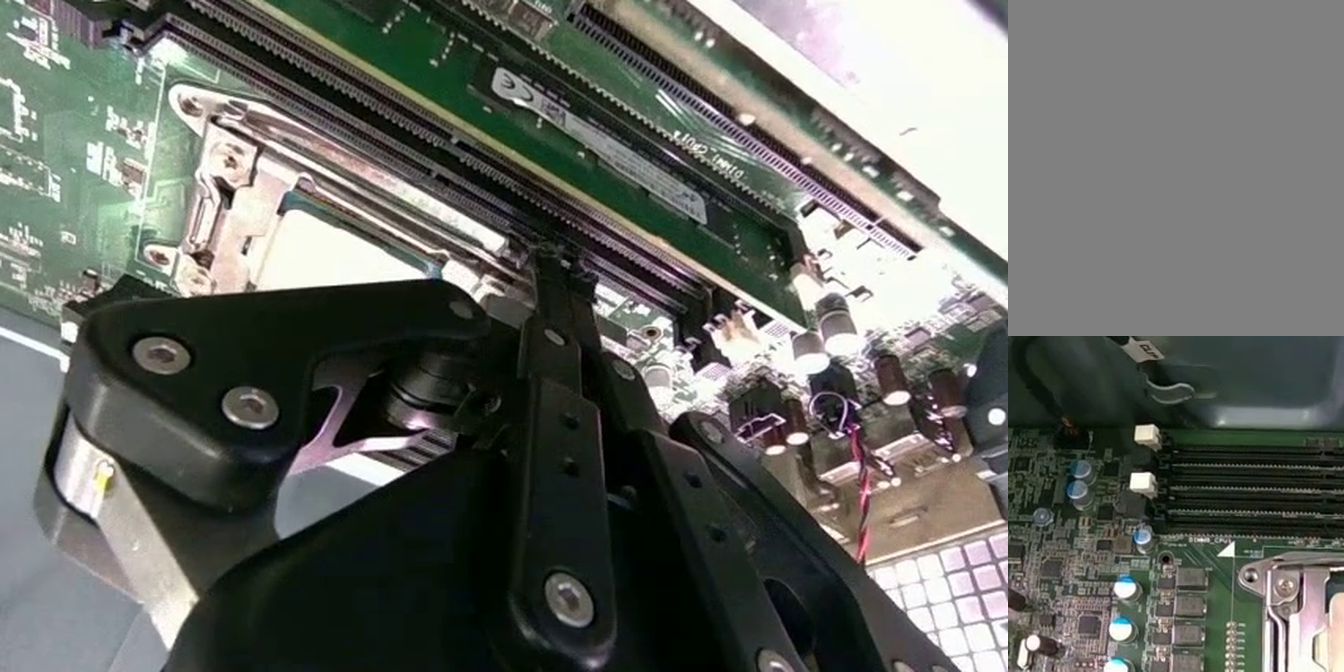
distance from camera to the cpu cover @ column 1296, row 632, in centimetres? approx. 16.7 centimeters
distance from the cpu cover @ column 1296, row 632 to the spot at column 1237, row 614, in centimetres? approx. 2.2 centimeters
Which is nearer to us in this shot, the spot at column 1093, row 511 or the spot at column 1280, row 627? the spot at column 1280, row 627
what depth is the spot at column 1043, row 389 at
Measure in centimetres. approx. 18.6 centimeters
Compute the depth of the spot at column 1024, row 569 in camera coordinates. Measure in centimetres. approx. 19.4 centimeters
